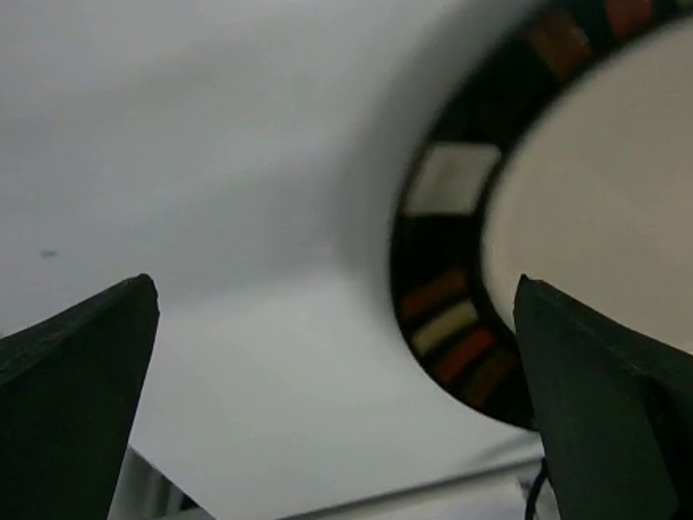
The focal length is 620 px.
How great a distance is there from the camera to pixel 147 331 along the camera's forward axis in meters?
0.147

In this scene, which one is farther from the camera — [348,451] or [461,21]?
[348,451]

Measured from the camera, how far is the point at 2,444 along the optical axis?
90 millimetres

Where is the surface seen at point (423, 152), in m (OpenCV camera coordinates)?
(0.022, -0.030, 0.172)

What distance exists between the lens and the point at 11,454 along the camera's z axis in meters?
0.092

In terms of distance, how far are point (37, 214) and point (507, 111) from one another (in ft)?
0.517

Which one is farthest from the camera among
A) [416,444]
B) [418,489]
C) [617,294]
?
[418,489]

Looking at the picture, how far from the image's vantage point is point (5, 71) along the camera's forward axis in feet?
0.578

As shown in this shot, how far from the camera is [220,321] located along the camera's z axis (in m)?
0.249

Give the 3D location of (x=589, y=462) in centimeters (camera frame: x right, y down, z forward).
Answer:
(4.1, 3.4, 10.4)

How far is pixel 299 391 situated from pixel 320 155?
0.125m

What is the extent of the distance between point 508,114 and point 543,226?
58 millimetres

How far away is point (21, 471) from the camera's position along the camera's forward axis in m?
0.095

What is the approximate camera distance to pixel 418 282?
0.209 m

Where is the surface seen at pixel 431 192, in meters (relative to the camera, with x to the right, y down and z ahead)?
(0.025, -0.020, 0.184)

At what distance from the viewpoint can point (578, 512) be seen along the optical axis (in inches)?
4.36

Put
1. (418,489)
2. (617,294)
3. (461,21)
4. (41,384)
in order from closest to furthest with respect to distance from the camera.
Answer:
(41,384)
(461,21)
(617,294)
(418,489)

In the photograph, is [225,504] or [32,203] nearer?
[32,203]

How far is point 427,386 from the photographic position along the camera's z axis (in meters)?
0.280

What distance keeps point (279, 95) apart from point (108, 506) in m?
0.116

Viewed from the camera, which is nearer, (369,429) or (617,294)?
(617,294)

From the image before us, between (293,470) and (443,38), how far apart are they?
236 mm

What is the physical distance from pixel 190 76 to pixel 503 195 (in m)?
0.104
